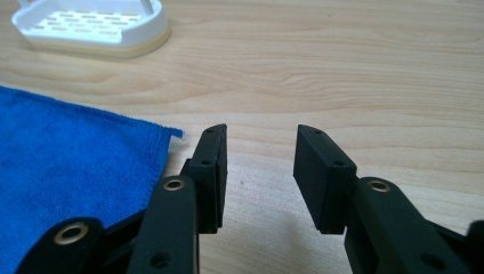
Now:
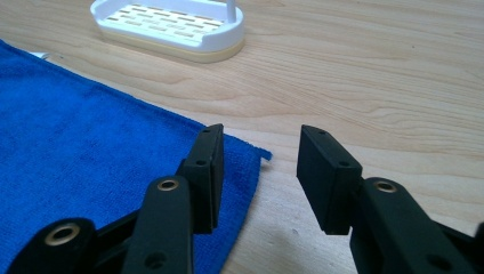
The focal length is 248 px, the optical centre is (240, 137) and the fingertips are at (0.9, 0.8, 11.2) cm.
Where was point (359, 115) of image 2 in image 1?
[273, 85]
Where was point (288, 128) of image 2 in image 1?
[205, 107]
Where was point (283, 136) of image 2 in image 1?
[200, 115]
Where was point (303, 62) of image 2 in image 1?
[224, 44]
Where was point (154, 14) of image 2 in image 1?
[81, 17]
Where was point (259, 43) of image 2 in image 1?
[185, 32]
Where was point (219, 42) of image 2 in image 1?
[140, 35]
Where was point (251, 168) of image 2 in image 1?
[161, 147]
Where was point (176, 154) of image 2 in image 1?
[96, 146]
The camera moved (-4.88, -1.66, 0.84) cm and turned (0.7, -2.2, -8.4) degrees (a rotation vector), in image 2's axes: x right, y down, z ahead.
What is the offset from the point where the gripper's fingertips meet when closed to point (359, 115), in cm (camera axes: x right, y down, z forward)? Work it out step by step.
Same point in image 1: (273, 85)
Lens distortion: small
Without the rotation = (273, 85) rotated by (-0.7, 2.2, 8.4) degrees = (290, 94)
Shift in x = 290 - 359 = -69 px
Pixels from centre = 290 - 240 = 50 px
Depth = (focal length * move right - pixels from centre * move ahead) / shift = (248 * (-4.88) - 50 * 0.84) / (-69) = (-1210.24 - 42) / (-69) = -1252.24 / (-69) = 18.1 cm
Right of the camera = (x - centre x) * depth / focal length = (359 - 240) * 18.1 / 248 = 8.7 cm
Down from the camera = (y - centre y) * depth / focal length = (115 - 137) * 18.1 / 248 = -1.6 cm
From the fingertips = (right, down, depth) - fingertips = (8.7, -1.6, 18.1) - (0.9, 0.8, 11.2) = (7.8, -2.4, 6.9) cm
Between the fingers? no
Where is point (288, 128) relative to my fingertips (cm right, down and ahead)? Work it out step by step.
Same point in image 1: (205, 107)
Lens distortion: small
Without the rotation = (205, 107) rotated by (-0.7, 2.2, 8.4) degrees = (219, 106)
Shift in x = 219 - 288 = -69 px
Pixels from centre = 219 - 240 = -21 px
Depth = (focal length * move right - pixels from centre * move ahead) / shift = (248 * (-4.88) - (-21) * 0.84) / (-69) = (-1210.24 - (-17.64)) / (-69) = -1192.6 / (-69) = 17.3 cm
Right of the camera = (x - centre x) * depth / focal length = (288 - 240) * 17.3 / 248 = 3.3 cm
Down from the camera = (y - centre y) * depth / focal length = (128 - 137) * 17.3 / 248 = -0.6 cm
From the fingertips = (right, down, depth) - fingertips = (3.3, -0.6, 17.3) - (0.9, 0.8, 11.2) = (2.4, -1.4, 6.1) cm
Between the fingers? no
